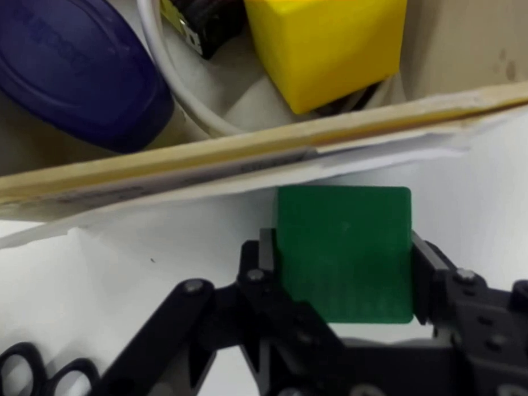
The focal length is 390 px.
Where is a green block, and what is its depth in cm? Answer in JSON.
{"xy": [345, 211], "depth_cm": 15.0}
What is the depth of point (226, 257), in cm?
18.9
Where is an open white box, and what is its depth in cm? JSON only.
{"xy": [264, 142], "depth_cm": 9.4}
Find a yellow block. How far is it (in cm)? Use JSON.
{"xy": [333, 52], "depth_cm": 14.8}
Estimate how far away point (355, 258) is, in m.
0.15
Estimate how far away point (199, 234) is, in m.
0.19
